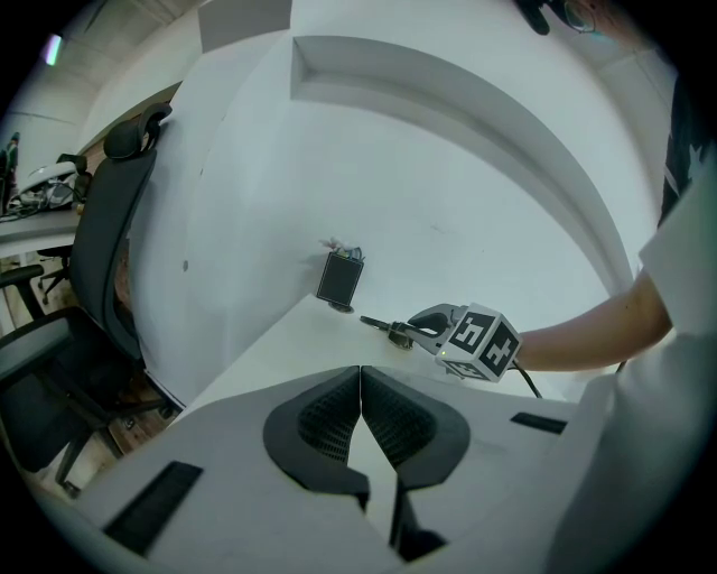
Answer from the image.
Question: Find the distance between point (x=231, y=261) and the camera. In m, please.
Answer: Roughly 0.487m from the viewpoint.

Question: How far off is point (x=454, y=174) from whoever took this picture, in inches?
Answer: I'd estimate 17.2in.

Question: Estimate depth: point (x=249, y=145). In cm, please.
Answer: About 35.5cm from the camera.

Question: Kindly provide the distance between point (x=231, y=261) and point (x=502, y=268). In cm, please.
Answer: 93.2cm

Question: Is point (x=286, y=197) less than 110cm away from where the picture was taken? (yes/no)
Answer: yes

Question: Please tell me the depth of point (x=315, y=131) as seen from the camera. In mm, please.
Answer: Roughly 421mm from the viewpoint.

